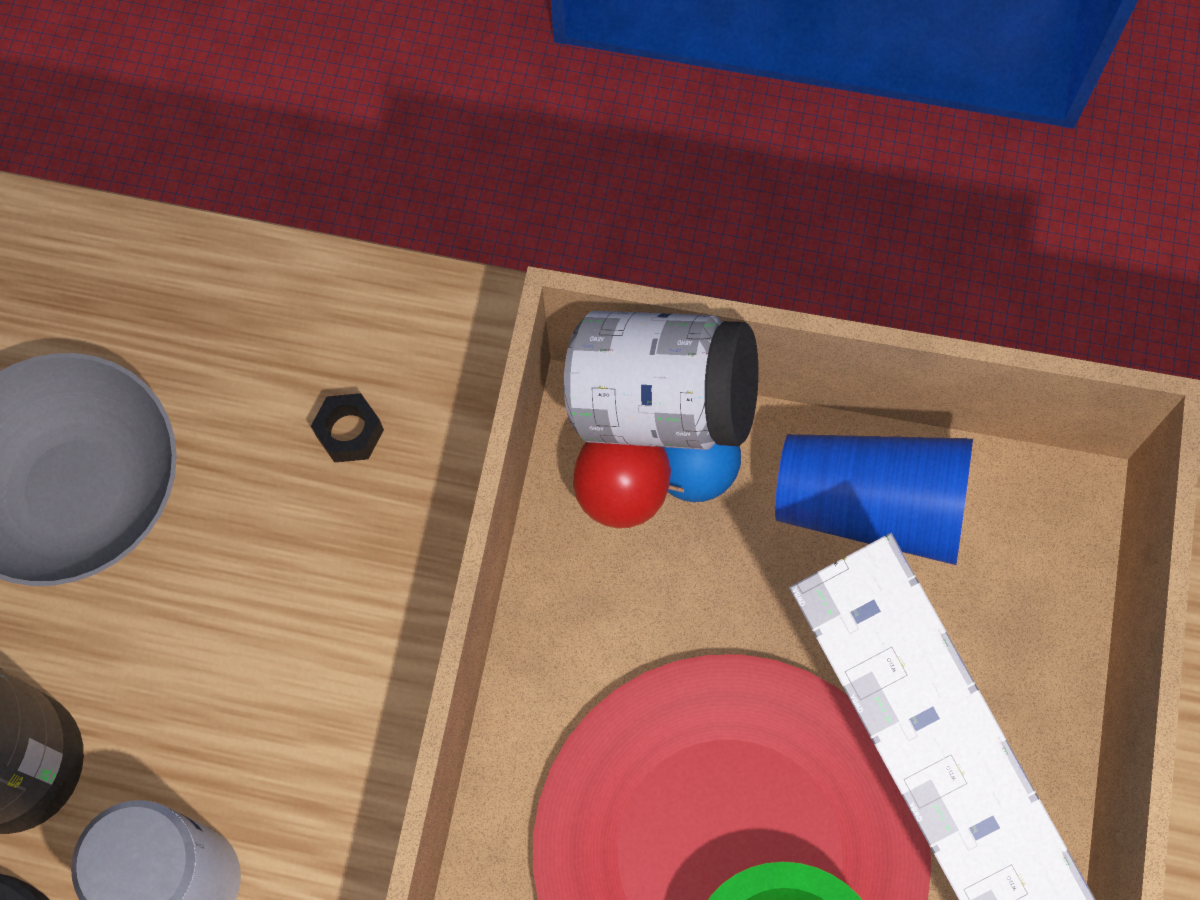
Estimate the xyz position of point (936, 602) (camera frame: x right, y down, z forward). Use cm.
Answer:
(21.0, 9.5, 105.9)

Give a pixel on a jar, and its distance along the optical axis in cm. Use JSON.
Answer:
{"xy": [661, 380], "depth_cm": 94.1}

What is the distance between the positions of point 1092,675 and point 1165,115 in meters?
1.234

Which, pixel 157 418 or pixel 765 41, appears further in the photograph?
pixel 765 41

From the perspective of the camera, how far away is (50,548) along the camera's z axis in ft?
3.526

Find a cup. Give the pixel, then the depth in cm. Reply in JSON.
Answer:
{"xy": [877, 489], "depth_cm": 97.3}

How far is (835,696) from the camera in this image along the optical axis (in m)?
1.023

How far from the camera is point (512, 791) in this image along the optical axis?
40.37 inches

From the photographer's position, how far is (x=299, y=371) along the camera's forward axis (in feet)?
3.668

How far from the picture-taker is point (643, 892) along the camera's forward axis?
1.001 metres

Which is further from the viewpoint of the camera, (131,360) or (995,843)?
(131,360)

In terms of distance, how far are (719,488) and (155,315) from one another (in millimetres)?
397

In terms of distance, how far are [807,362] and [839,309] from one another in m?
0.982

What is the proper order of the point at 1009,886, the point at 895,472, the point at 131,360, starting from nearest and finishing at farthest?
1. the point at 1009,886
2. the point at 895,472
3. the point at 131,360

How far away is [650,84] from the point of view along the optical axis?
2.101 m

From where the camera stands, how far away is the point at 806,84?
6.882ft

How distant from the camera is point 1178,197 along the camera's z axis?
204.1 centimetres

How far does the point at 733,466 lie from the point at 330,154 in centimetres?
117.0

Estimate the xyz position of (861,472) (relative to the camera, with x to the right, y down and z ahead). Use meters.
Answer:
(0.151, 0.013, 0.977)
